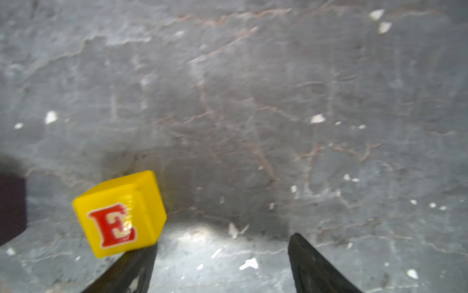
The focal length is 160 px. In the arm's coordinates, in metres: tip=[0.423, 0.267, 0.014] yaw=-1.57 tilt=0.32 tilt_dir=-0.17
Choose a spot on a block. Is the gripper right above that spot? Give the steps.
Block: pixel (119, 210)
Going straight down, the gripper lands at: (226, 236)
Offset right in the picture: about -0.047 m
Offset up in the picture: about 0.028 m
Picture right, in the arm's axes = (cos(yaw), sin(yaw)) = (cos(-1.57), sin(-1.57)) = (0.001, -1.000)
Picture up, in the arm's axes = (-sin(yaw), cos(yaw)) = (1.000, 0.001)
Move = offset right * picture right + offset up * picture up = -0.047 * (0.001, -1.000) + 0.028 * (1.000, 0.001) = (0.028, 0.047) m
Target = tip + move = (0.423, 0.267) + (0.028, 0.047) = (0.451, 0.314) m
Length of the move = sqrt(0.028^2 + 0.047^2) = 0.055 m
Lined up (within 0.02 m)? 0.055 >= 0.02, so no
